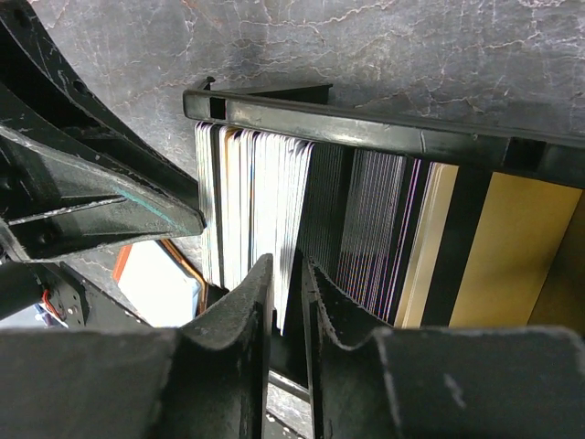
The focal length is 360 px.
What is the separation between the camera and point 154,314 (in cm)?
33.4

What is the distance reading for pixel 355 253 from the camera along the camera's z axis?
5.56 inches

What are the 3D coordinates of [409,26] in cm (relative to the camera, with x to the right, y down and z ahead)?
(5.0, -8.3, 15.1)

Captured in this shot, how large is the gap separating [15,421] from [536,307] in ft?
0.513

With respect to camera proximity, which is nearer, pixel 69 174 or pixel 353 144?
pixel 353 144

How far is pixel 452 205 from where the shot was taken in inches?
4.74

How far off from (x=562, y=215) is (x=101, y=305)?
1.429ft

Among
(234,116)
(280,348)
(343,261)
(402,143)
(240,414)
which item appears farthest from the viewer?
(280,348)

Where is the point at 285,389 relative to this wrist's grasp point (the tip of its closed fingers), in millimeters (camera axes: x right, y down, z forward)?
(0, 58, 11)

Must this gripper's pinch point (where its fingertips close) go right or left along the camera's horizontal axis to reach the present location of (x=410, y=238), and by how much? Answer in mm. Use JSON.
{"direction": "right", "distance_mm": 46}

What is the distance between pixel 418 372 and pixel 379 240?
10.4 cm

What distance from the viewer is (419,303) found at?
137 millimetres

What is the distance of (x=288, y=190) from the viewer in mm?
129

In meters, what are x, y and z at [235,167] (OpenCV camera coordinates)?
(-0.023, -0.022, 0.146)

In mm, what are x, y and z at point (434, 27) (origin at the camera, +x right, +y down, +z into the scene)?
(59, -80, 146)

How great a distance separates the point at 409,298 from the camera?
0.452 feet

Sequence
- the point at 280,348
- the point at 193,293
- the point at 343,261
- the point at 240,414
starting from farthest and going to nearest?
1. the point at 193,293
2. the point at 280,348
3. the point at 343,261
4. the point at 240,414

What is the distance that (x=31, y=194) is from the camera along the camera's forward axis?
16.1cm

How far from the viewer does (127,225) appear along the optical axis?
6.60 inches

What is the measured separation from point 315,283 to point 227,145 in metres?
0.070

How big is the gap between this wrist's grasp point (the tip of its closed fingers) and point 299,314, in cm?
2.6

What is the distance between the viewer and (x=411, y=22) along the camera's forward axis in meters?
0.150

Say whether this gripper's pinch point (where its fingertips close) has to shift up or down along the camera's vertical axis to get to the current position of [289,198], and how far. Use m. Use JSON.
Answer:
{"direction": "up", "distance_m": 0.025}

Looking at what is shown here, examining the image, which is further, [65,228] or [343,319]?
[65,228]

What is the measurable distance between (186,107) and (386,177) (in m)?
0.074

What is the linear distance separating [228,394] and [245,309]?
3.5 centimetres
